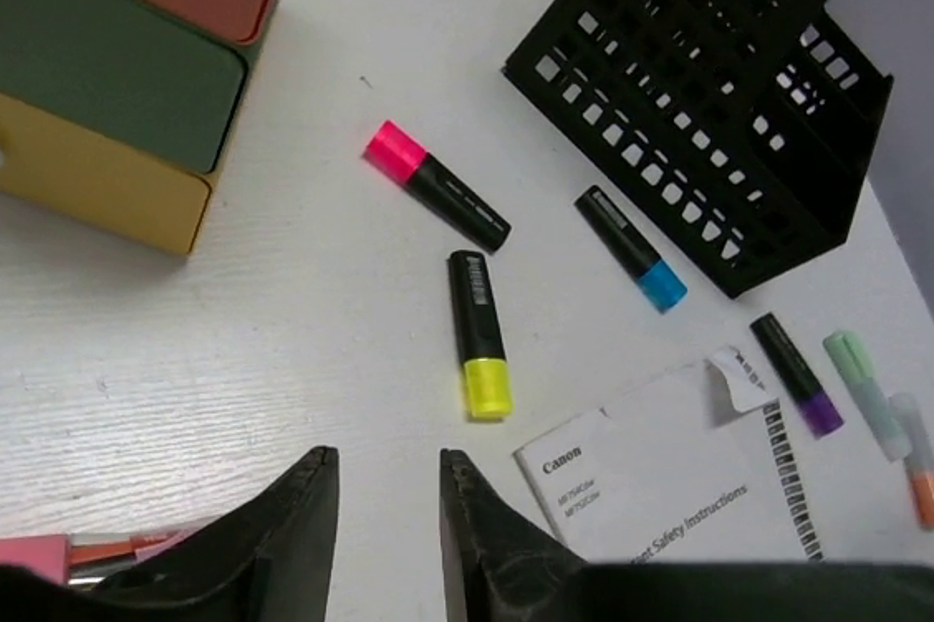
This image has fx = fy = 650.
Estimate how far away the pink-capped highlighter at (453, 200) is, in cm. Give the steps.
Physical span: about 10.3 cm
Opposite edges: (375, 137), (503, 241)
Span in the image = sqrt((503 - 375)^2 + (241 - 137)^2) = 165 px
Depth = focal length * physical span / span in the image = 650 * 10.3 / 165 = 40.6 cm
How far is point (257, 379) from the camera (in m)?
0.331
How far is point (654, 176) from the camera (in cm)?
49.6
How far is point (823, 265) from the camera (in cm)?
60.1
